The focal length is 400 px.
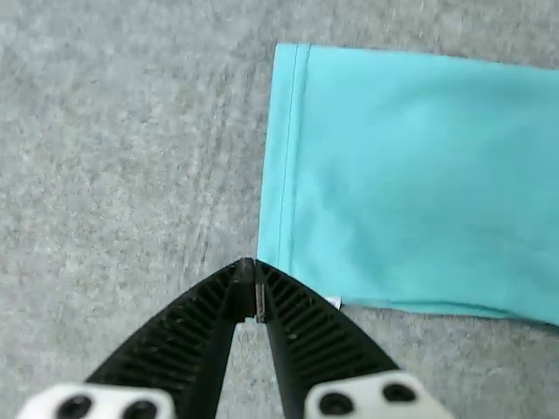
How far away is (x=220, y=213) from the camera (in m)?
0.231

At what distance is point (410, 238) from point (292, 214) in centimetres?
6.8

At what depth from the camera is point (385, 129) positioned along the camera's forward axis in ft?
0.735

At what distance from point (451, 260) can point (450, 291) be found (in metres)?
0.017

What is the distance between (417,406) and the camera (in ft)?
0.234

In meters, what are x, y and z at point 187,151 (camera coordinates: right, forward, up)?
(-0.048, 0.232, 0.032)

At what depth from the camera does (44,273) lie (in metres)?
0.239

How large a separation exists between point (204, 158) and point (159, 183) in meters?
0.031

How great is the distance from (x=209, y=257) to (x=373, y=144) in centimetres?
11.4

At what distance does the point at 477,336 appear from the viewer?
0.221 meters

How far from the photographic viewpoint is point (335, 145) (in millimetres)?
226

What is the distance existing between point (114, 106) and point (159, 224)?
0.075 metres

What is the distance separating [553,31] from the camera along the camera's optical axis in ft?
0.721

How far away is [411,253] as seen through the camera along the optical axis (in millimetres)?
223

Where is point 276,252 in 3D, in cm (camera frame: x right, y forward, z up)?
(0.4, 22.8, -2.7)

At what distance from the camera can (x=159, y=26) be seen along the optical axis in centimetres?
23.4

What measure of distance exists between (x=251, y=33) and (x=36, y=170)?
0.495 ft

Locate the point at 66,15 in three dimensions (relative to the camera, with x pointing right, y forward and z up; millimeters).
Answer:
(-121, 239, 114)
